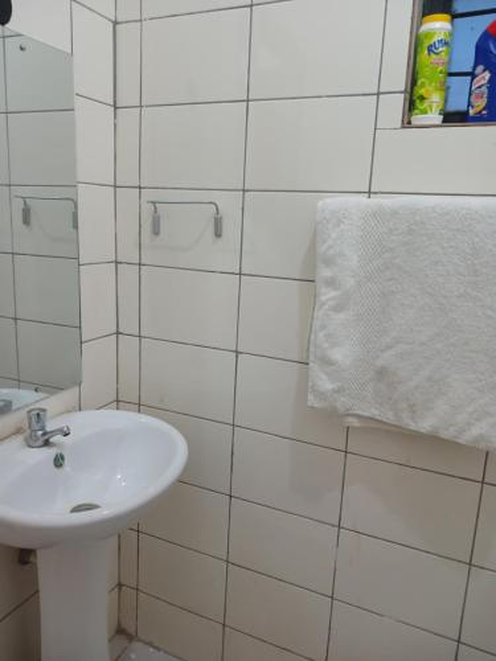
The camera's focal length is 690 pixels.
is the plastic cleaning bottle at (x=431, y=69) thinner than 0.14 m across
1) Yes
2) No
1
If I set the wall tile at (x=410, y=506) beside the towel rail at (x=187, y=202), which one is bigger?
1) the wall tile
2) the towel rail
1
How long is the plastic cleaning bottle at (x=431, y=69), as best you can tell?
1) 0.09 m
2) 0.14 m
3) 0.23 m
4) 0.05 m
3
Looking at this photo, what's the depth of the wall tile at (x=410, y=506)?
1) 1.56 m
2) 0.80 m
1
